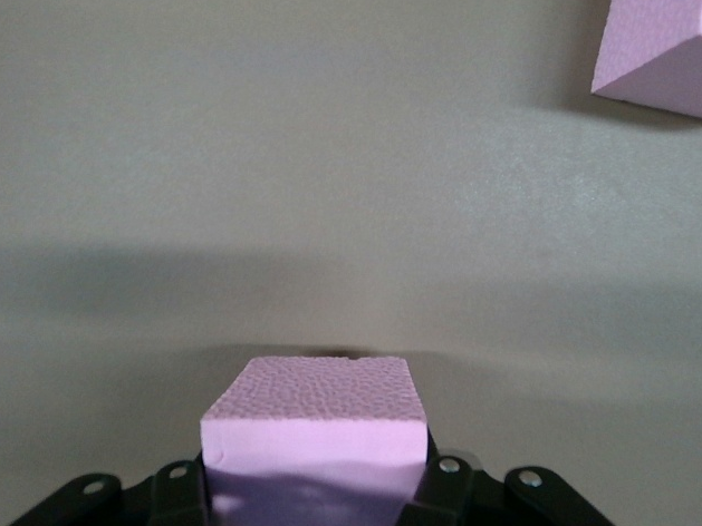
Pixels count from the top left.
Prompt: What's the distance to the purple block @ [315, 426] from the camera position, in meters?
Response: I'd say 0.113 meters.

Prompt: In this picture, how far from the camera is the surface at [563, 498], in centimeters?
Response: I'd estimate 9.7 centimeters.

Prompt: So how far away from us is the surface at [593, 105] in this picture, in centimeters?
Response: About 19.0 centimeters.

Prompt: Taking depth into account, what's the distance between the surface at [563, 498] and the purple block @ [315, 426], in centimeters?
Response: Just about 6.1 centimeters.

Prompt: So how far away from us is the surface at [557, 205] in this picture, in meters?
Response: It's about 0.196 meters away.

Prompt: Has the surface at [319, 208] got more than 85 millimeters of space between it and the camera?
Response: Yes.

